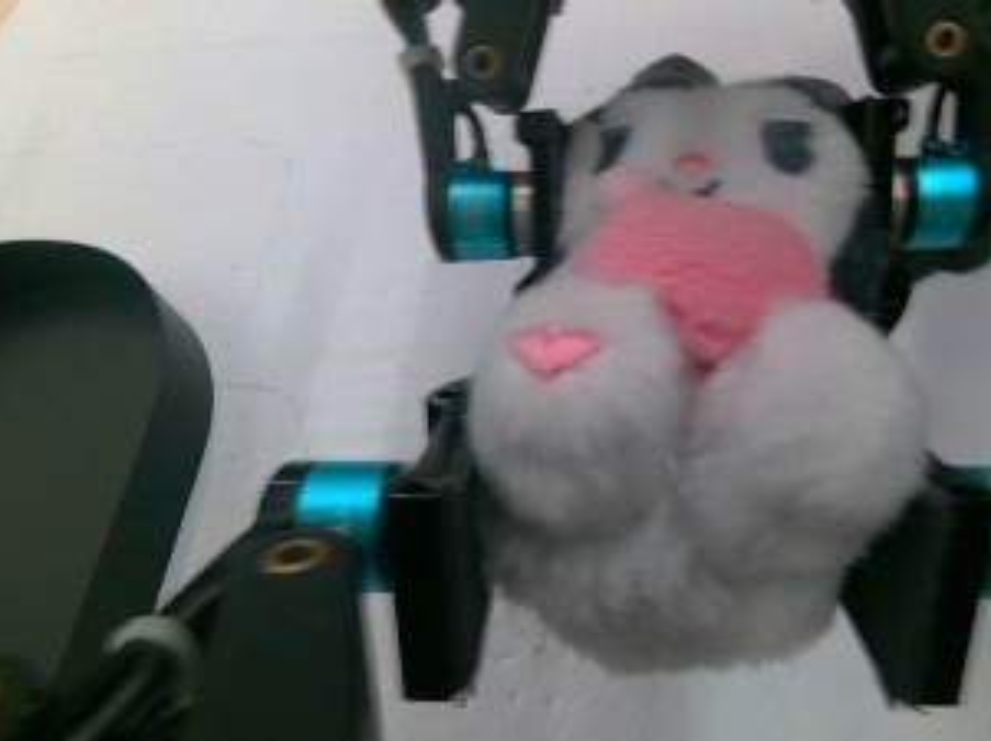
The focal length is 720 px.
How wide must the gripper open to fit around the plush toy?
It's about 1.6 inches across.
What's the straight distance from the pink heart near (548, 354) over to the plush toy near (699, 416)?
roughly 0.7 inches
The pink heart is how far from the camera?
The depth is 2.8 inches.
